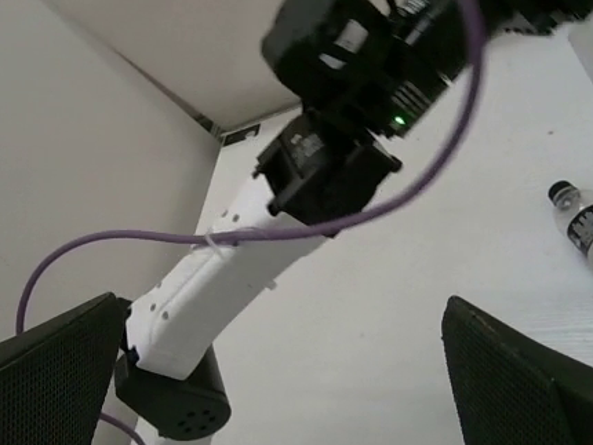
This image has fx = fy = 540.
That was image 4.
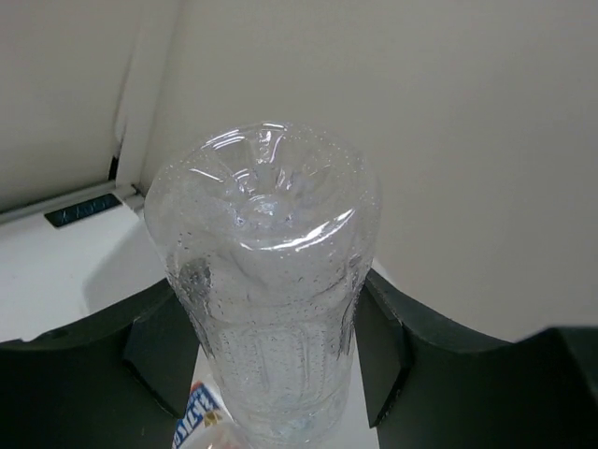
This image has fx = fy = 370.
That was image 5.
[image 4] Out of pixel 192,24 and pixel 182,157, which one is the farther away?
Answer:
pixel 182,157
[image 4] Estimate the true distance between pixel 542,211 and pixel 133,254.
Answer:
about 74.8 centimeters
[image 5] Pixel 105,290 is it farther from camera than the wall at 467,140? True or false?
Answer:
true
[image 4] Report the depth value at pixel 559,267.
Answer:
about 62.4 centimeters
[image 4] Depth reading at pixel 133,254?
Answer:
about 106.6 centimeters
